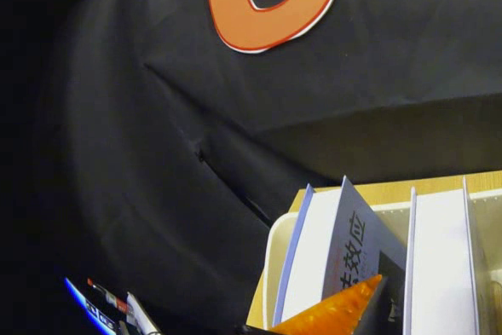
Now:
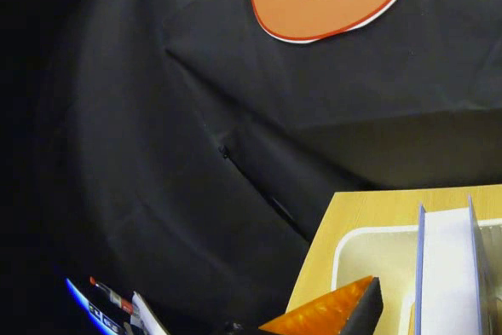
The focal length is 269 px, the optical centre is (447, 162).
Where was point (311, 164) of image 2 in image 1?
[276, 163]
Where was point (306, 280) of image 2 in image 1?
[267, 275]
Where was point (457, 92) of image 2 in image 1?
[389, 89]
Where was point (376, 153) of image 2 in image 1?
[326, 149]
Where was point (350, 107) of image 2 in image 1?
[299, 109]
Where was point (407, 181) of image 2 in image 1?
[358, 175]
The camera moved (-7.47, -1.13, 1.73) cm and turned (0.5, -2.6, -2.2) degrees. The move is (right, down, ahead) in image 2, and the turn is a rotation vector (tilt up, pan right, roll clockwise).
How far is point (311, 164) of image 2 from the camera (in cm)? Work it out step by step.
Match in image 1: (276, 163)
Lens distortion: too large to triangulate
Depth ≈ 51.3 cm
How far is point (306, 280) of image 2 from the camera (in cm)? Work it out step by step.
Match in image 1: (267, 275)
Lens distortion: too large to triangulate
Depth ≈ 35.1 cm
